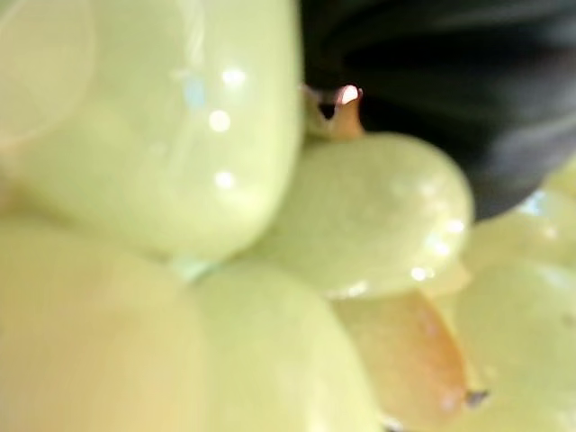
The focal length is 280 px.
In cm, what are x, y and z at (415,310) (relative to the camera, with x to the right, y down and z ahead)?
(3.0, 1.9, 6.7)

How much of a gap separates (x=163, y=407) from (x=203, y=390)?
0.096 feet

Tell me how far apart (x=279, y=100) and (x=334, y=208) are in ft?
0.081

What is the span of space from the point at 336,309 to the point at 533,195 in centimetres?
5.5

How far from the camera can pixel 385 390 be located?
0.064 meters

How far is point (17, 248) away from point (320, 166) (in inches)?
2.43

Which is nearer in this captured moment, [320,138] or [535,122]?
[535,122]

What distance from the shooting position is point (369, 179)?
0.060 meters

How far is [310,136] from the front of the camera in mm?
70

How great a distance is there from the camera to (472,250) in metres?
0.076

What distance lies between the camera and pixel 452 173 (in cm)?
6.0

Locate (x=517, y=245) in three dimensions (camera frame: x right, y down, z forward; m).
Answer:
(0.059, 0.003, 0.073)

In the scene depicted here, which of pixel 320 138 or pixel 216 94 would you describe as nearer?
pixel 216 94

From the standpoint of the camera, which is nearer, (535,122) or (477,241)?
(535,122)

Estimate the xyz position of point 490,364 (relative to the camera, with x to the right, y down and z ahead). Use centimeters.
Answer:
(4.7, 3.1, 6.6)

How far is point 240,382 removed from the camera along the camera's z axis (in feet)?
0.189

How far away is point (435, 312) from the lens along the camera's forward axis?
6.8 cm

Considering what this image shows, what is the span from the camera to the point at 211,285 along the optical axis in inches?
2.51

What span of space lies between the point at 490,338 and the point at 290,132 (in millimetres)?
67

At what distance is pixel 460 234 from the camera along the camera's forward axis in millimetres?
60

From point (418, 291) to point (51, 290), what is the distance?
77 mm
